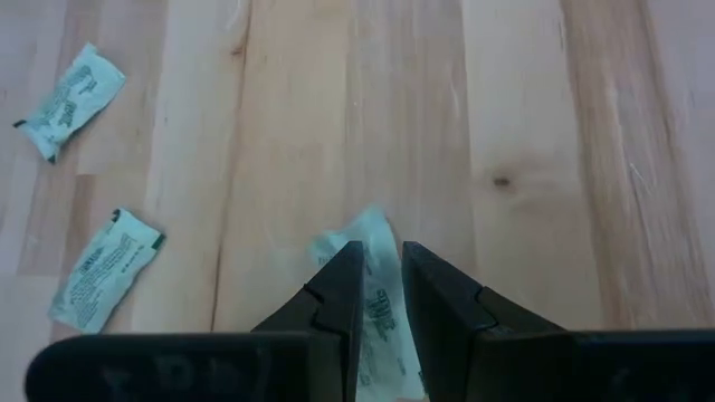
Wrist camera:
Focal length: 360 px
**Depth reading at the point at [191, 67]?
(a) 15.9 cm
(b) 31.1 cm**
(a)

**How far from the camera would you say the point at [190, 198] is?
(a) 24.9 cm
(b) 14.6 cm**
(b)

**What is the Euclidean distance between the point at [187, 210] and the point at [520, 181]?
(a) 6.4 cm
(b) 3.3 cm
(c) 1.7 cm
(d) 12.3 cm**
(d)

